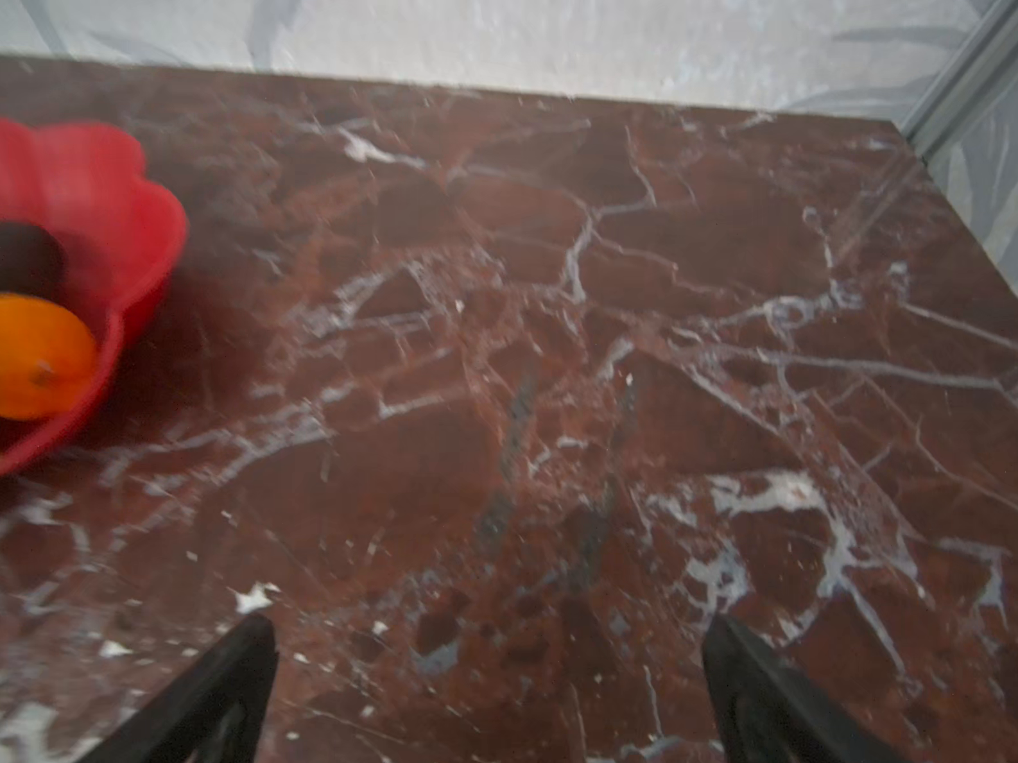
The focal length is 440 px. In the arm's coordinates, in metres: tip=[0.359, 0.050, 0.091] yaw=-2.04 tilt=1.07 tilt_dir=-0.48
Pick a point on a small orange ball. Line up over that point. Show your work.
Small orange ball: pixel (17, 354)
Spot straight below the gripper: (477, 665)
Gap right in the image ~ -0.191 m
Gap up in the image ~ 0.102 m
Image right, in the arm's axes = (cos(yaw), sin(yaw)) = (cos(-2.04), sin(-2.04)) = (-0.452, -0.892)
Image up, in the arm's axes = (-sin(yaw), cos(yaw)) = (0.892, -0.452)
Move = gap right * image right + gap up * image up = -0.191 * (-0.452, -0.892) + 0.102 * (0.892, -0.452) = (0.177, 0.124) m
New position = tip + move = (0.359, 0.050) + (0.177, 0.124) = (0.536, 0.174) m
Distance to move = sqrt(0.177**2 + 0.124**2) = 0.216 m
Lined up already (within 0.02 m)? 0.216 >= 0.02, so no
